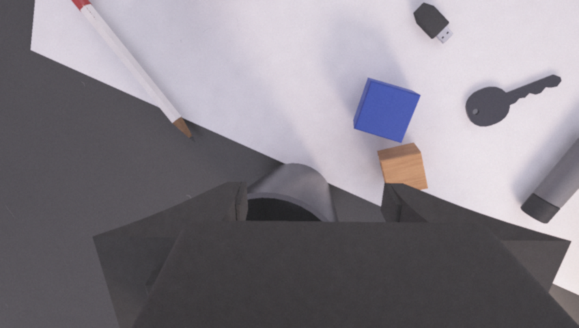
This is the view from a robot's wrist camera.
Q: How far to the left or right of where the gripper is pointing is the block located at (385, 110)? [millimetres] Answer in a sentence.
A: Seen from the wrist camera, the block located at (385, 110) is offset from the fingertips by 48 mm right.
Q: Is the pencil located at (132, 65) left or right of the gripper, and by how much? [millimetres] Answer in a sentence.
A: To line the gripper up with the pencil located at (132, 65), it needs to move 127 mm left.
Q: Is the key on the left or right of the gripper as seen in the photo? Tell me briefly.
A: The key is positioned to the gripper's right.
Q: State the lateral offset of the block located at (403, 165) with respect to the gripper tips. [millimetres] Answer in a sentence.
A: The lateral shift required before the jaws line up with the block located at (403, 165) is 64 mm right.
Q: What depth does the camera see the block located at (403, 165) at? [millimetres] Tell me briefly.
A: The depth of the block located at (403, 165) is 212 mm.
Q: vertical offset, wrist-cam image, gripper line to the plug
[millimetres] Answer in a sentence.
A: Relative to where the jaws point in the wrist view, the plug is 62 mm up.
Q: Along the approach direction, how far must the gripper still advance to reach the plug? [millimetres] Answer in a sentence.
A: The gripper's remaining advance to be level with the plug is 105 mm.
Q: Are the gripper fingertips closer than 200 mm to pixel (63, 80)? True or false?
A: False
